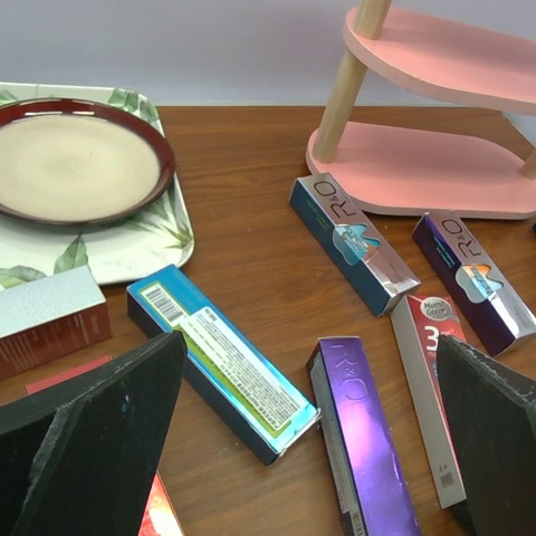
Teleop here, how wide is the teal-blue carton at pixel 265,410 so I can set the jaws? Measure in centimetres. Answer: ~5.8 centimetres
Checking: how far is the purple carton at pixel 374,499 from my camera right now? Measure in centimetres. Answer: ~31.2 centimetres
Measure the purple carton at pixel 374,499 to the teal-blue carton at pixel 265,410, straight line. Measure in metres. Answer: ~0.103 metres
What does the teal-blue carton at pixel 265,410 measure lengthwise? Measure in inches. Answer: ~7.4 inches
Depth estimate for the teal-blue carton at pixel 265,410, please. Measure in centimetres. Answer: ~33.6 centimetres
